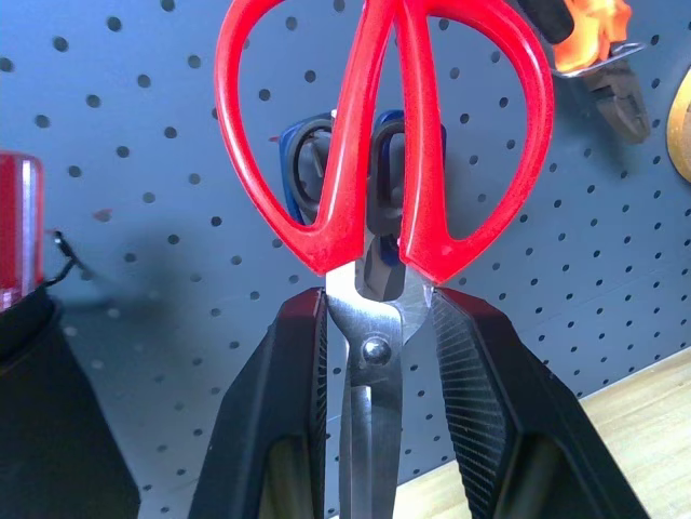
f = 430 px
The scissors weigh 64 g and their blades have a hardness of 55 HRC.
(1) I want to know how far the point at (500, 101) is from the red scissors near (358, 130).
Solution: roughly 0.168 metres
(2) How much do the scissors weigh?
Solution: 64 g
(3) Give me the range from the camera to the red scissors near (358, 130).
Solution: Close to 0.100 metres.
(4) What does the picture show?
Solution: A black gripper is around a pair of red-handled scissors in front of a pegboard with other tools on it.
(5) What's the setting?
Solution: A pegboard above a wooden surface.
